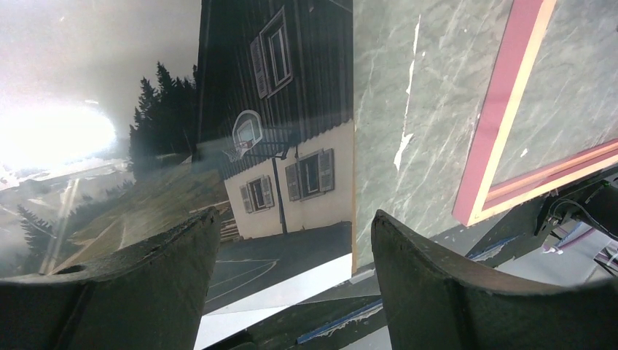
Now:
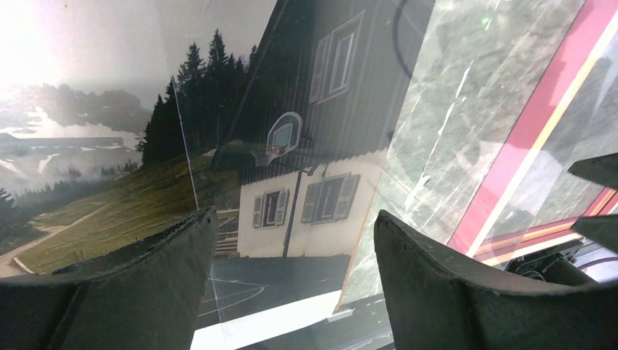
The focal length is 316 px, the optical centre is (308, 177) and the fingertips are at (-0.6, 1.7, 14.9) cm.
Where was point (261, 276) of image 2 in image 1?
[269, 252]
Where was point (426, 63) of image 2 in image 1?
[368, 31]
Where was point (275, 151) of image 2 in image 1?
[243, 146]
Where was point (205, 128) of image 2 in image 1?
[177, 141]
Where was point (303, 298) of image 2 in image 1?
[316, 266]
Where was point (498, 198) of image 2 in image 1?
[503, 138]
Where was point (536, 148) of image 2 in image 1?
[530, 79]
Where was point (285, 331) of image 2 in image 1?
[308, 296]
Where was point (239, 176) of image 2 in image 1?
[219, 173]
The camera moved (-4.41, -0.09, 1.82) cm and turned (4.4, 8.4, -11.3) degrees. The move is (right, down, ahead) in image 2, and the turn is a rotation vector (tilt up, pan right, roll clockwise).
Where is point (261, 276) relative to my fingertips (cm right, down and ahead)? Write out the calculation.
In image 1: (269, 252)
Lens distortion: small
With the camera's turn undone = (269, 252) rotated by (-4.4, -8.4, 11.3) degrees = (202, 267)
Shift in x = 202 − 261 = -59 px
Pixels from centre = 202 − 308 = -106 px
Depth = (focal length × move right − pixels from centre × move ahead) / shift = (316 × (-4.41) − (-106) × 1.82) / (-59) = (-1393.56 − (-192.92)) / (-59) = -1200.64 / (-59) = 20.3 cm
Right of the camera = (x − centre x) × depth / focal length = (261 − 308) × 20.3 / 316 = -3.0 cm
Down from the camera = (y − centre y) × depth / focal length = (276 − 177) × 20.3 / 316 = 6.4 cm
Offset = (right, down, depth) − fingertips = (-3.0, 6.4, 20.3) − (-0.6, 1.7, 14.9) = (-2.4, 4.7, 5.4) cm
Between the fingers? no
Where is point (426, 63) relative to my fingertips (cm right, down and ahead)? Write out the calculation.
In image 1: (368, 31)
Lens distortion: small
With the camera's turn undone = (368, 31) rotated by (-4.4, -8.4, 11.3) degrees = (344, 71)
Shift in x = 344 − 426 = -82 px
Pixels from centre = 344 − 308 = 36 px
Depth = (focal length × move right − pixels from centre × move ahead) / shift = (316 × (-4.41) − 36 × 1.82) / (-82) = (-1393.56 − 65.52) / (-82) = -1459.08 / (-82) = 17.8 cm
Right of the camera = (x − centre x) × depth / focal length = (426 − 308) × 17.8 / 316 = 6.6 cm
Down from the camera = (y − centre y) × depth / focal length = (63 − 177) × 17.8 / 316 = -6.4 cm
Offset = (right, down, depth) − fingertips = (6.6, -6.4, 17.8) − (-0.6, 1.7, 14.9) = (7.2, -8.1, 2.9) cm
Between the fingers? no
